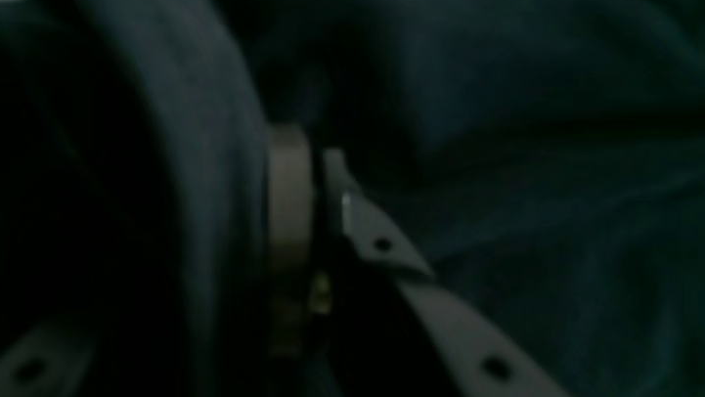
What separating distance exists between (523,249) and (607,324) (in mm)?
31

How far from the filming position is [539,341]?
14.7cm

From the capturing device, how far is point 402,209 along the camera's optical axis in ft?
0.445

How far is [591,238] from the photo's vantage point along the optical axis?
15.2 cm

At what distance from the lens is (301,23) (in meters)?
0.125

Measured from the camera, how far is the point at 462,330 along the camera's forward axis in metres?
0.071

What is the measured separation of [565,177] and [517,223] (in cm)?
1.8

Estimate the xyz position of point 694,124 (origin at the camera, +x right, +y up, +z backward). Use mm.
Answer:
(91, 20, -159)

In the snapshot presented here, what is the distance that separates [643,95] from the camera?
15.5cm

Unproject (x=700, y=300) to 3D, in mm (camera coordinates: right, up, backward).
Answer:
(93, -28, -160)

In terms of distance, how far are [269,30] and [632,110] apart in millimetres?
100

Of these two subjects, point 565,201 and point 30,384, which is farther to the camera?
point 565,201

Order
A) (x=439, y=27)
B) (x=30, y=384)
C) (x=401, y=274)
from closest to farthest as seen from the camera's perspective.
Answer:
(x=30, y=384)
(x=401, y=274)
(x=439, y=27)

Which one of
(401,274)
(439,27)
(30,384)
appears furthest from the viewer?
(439,27)

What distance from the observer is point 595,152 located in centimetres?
15.2

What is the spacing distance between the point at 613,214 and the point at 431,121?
57mm

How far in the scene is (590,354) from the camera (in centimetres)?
15.1

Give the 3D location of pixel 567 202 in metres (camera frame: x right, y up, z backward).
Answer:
(0.055, -0.001, -0.149)

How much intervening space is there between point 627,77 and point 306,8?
0.291 ft

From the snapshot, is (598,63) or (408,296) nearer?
(408,296)

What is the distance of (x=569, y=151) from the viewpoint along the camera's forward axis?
150 millimetres

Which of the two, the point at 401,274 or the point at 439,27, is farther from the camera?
the point at 439,27
